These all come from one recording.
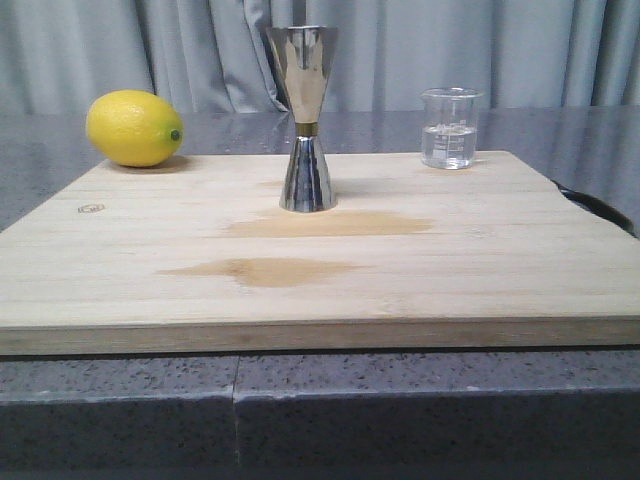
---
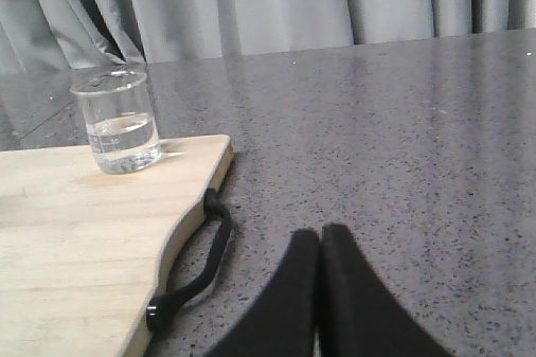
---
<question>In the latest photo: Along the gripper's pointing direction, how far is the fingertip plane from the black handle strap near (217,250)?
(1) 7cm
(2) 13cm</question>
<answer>2</answer>
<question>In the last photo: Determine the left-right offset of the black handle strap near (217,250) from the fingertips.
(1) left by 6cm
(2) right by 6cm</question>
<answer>1</answer>
